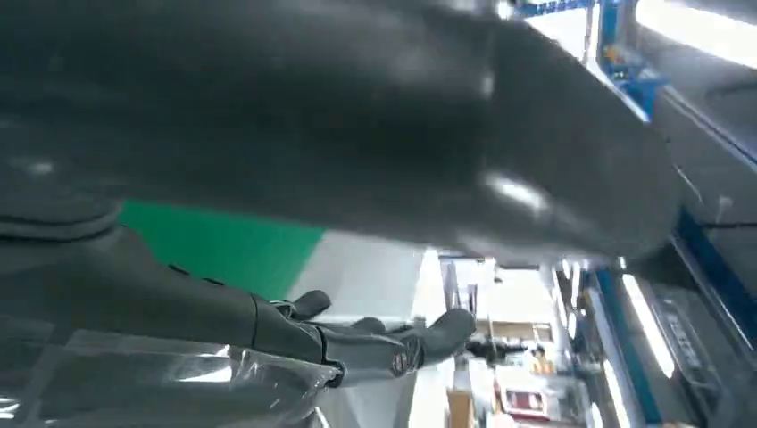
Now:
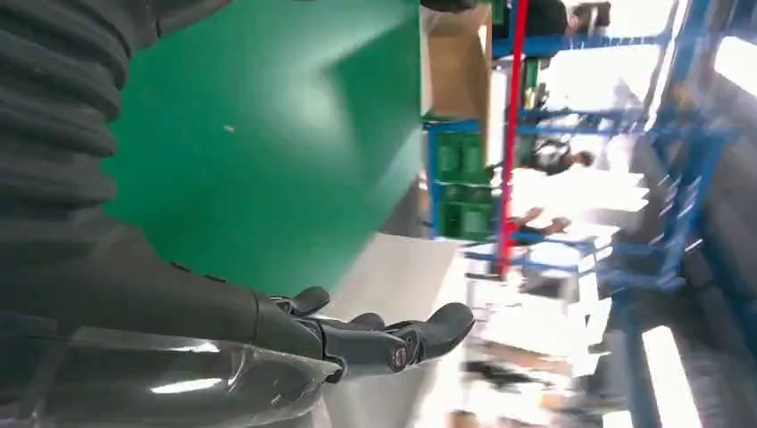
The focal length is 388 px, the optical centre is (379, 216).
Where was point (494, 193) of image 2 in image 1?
hidden
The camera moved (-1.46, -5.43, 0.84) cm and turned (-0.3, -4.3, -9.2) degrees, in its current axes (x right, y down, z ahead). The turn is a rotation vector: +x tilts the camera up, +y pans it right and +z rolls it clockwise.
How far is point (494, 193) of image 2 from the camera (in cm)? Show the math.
In image 1: hidden, so can't triangulate
Estimated depth ≈ 292.2 cm
